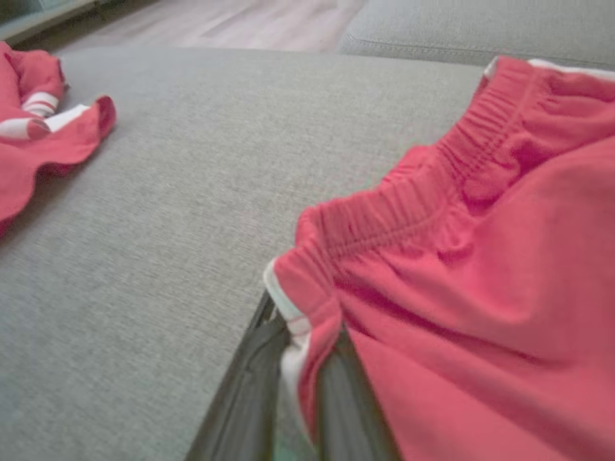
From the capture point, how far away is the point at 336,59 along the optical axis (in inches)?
10.64

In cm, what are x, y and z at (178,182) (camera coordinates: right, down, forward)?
(-6.7, -2.5, 16.3)

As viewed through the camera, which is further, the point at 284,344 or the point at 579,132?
the point at 579,132

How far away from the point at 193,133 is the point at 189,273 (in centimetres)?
10.8

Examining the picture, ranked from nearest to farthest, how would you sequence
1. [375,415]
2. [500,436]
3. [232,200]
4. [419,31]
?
[375,415] → [500,436] → [232,200] → [419,31]

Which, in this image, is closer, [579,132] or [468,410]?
[468,410]

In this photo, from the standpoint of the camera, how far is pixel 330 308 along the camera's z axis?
8.5 cm

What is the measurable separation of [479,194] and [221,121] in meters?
0.154

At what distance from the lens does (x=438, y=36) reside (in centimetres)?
40.7

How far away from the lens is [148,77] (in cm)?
27.6

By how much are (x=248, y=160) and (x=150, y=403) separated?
12.2 cm

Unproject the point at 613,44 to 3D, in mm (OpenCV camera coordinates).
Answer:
(330, -201, 352)

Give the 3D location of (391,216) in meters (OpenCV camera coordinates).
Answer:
(0.030, -0.005, 0.114)

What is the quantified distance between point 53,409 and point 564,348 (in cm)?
16.7

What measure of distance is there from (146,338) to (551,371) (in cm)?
13.2

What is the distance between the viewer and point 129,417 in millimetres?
94

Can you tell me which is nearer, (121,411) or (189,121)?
(121,411)

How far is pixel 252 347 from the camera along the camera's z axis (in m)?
0.073

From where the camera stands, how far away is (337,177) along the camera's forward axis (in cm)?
15.6

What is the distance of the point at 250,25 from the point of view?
1.599 m

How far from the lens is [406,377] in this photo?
0.087 m

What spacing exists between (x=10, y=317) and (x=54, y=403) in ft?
0.161

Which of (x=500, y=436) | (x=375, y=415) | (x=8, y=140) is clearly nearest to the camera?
(x=375, y=415)
